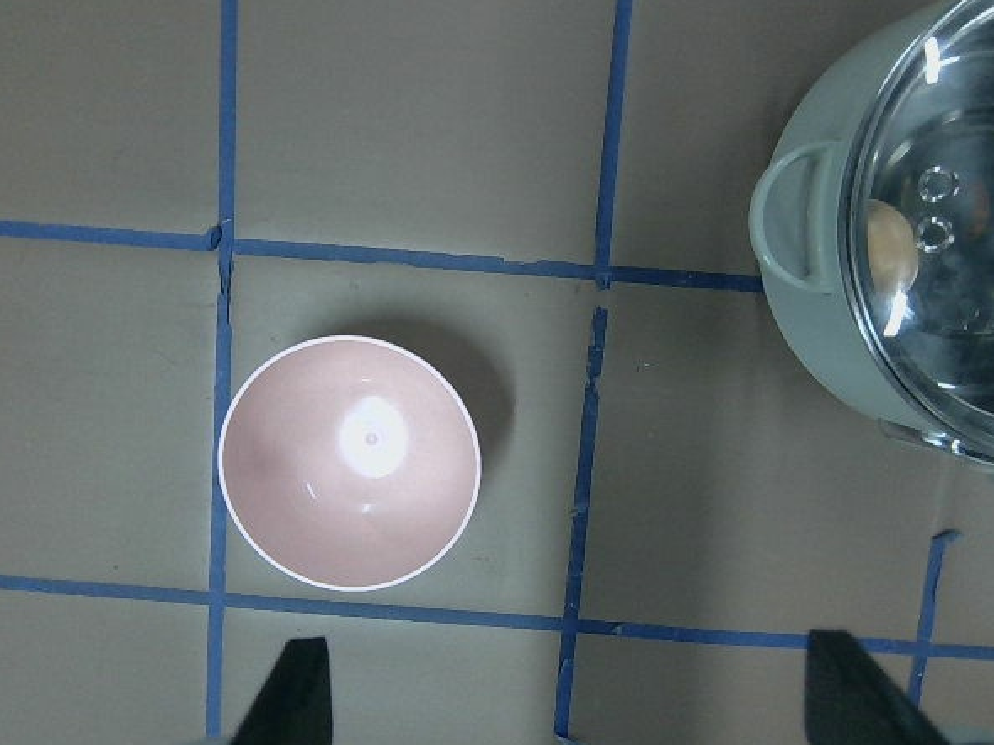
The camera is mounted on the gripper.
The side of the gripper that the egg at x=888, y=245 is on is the right.
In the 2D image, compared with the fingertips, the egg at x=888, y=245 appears higher.
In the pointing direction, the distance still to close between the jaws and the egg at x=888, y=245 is 0.268 meters.
